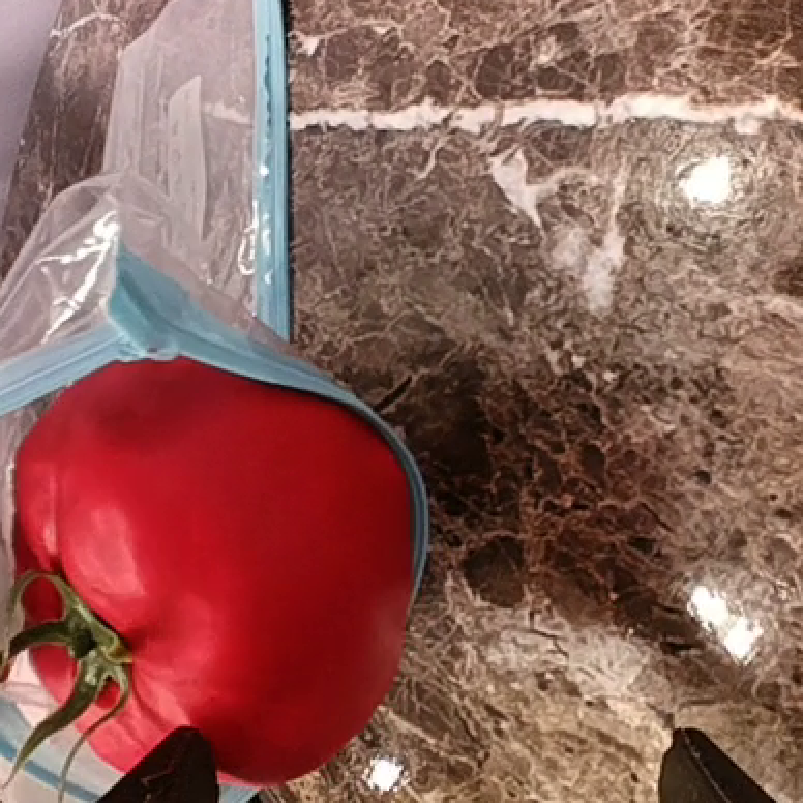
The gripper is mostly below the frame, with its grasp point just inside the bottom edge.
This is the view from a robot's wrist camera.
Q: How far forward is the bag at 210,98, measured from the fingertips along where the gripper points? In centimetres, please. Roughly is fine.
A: Something like 20 centimetres.
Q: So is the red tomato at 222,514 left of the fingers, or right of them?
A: The answer is left.
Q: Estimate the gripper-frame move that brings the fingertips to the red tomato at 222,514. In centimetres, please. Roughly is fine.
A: Move 3 centimetres to the left, 3 centimetres up and 2 centimetres forward.
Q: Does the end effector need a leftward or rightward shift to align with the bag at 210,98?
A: It's left for the bag at 210,98.
